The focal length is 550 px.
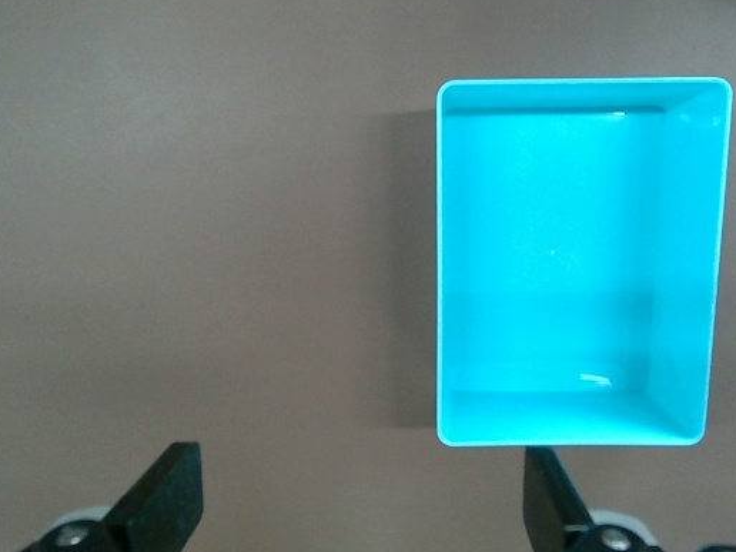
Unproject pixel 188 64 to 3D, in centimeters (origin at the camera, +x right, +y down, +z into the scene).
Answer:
(-18.0, -21.3, 55.9)

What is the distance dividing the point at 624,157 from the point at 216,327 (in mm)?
461

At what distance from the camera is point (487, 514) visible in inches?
24.42

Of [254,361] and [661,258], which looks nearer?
[661,258]

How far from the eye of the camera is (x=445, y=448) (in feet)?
2.003

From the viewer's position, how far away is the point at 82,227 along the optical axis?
60.0 centimetres

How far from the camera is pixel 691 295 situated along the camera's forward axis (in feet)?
1.599

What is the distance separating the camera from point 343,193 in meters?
0.569

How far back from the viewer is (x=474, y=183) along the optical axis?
0.554 m

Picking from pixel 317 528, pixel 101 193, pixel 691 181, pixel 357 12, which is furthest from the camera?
pixel 317 528

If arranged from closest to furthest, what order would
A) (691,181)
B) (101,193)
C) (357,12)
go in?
(691,181) < (357,12) < (101,193)

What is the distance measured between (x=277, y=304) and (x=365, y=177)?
0.164 m

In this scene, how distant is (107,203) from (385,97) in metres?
0.311

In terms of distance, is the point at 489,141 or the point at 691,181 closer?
the point at 691,181

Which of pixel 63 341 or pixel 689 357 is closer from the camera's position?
pixel 689 357

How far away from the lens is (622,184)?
1.772ft

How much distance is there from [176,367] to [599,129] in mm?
512

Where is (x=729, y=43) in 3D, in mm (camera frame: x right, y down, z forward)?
(355, -228, 508)

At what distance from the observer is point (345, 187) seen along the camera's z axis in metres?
0.567

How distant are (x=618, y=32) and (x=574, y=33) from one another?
0.142 ft

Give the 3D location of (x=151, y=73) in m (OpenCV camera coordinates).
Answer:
(-0.218, -0.205, 0.564)

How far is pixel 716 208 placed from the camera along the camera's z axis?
447mm

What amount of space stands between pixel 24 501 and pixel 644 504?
70.4 cm
